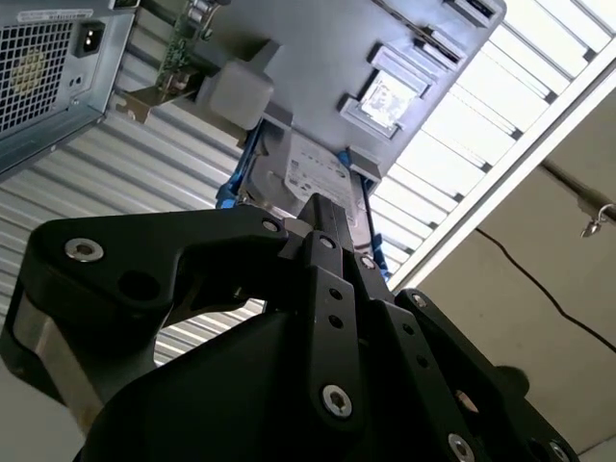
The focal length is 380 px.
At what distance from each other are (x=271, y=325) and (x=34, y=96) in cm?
26.4

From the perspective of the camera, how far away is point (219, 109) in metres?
0.20

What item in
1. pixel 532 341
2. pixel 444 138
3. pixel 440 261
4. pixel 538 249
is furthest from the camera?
pixel 532 341

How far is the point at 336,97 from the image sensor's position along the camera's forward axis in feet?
1.08

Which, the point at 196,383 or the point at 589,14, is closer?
the point at 196,383

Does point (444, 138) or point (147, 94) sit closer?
point (147, 94)

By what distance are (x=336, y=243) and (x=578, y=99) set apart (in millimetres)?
344

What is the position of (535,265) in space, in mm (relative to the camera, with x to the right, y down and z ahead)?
(877, 134, 1448)

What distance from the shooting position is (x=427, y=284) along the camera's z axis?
1501mm

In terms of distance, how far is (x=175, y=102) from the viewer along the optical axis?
0.34m

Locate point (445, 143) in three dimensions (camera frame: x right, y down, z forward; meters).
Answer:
(0.132, -0.082, 0.361)

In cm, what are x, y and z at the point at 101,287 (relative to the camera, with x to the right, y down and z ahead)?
(-3.5, 1.0, 6.5)

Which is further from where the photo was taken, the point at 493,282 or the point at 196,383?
the point at 493,282

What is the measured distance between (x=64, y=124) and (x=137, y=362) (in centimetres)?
29.4

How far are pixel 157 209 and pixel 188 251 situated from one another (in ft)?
1.13

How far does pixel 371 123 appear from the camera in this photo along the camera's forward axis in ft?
1.10

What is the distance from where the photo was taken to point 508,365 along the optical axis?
1.78 m

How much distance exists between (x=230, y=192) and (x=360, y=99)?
6.54 inches

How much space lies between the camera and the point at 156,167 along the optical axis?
1.236ft

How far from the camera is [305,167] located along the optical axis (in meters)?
0.29

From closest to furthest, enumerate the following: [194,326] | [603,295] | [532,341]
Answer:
1. [194,326]
2. [603,295]
3. [532,341]

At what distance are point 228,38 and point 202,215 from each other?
25.9 cm

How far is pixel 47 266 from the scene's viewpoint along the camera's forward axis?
0.06 meters
